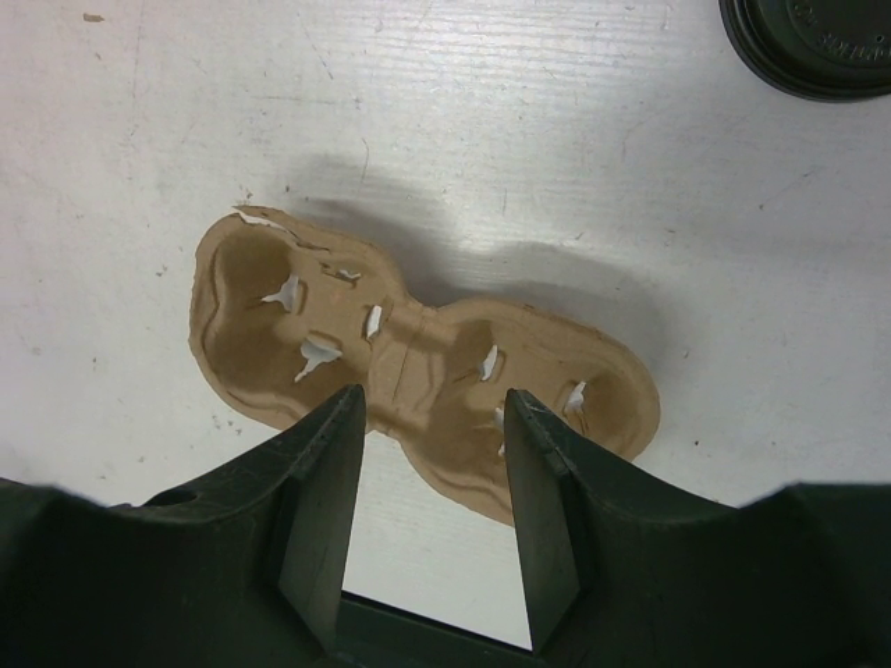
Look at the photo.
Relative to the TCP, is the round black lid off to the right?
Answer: yep
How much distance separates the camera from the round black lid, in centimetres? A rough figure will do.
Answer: approximately 17 cm
